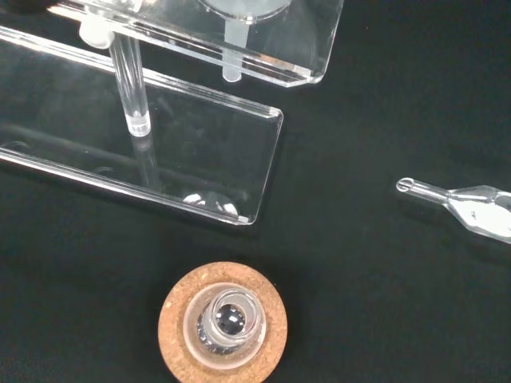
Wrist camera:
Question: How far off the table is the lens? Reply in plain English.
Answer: The camera is at 32.9 cm.

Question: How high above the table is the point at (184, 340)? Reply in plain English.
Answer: It's 2.9 cm up.

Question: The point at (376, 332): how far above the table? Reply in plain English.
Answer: Its height is 0.0 cm.

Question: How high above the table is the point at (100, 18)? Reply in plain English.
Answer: Its height is 16.7 cm.

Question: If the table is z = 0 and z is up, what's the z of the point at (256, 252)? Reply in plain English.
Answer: It's 0.0 cm up.

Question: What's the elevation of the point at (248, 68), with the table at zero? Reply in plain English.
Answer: Its height is 16.8 cm.

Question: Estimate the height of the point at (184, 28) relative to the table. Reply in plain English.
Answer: It's 17.2 cm up.

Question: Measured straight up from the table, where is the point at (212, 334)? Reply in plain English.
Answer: It's 3.5 cm up.

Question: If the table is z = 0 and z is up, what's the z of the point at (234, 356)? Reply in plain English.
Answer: It's 3.2 cm up.

